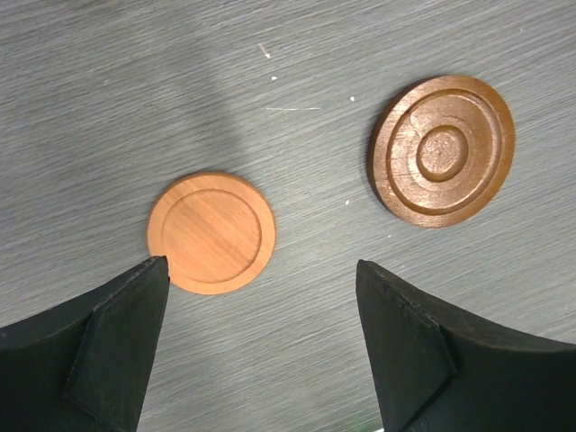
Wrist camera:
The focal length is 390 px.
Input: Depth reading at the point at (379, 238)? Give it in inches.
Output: Approximately 12.0 inches
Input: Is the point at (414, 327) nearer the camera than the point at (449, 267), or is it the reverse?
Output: The point at (414, 327)
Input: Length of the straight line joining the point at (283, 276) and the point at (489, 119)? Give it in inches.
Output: Approximately 7.4 inches
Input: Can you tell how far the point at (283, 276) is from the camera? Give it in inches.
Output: Approximately 11.7 inches
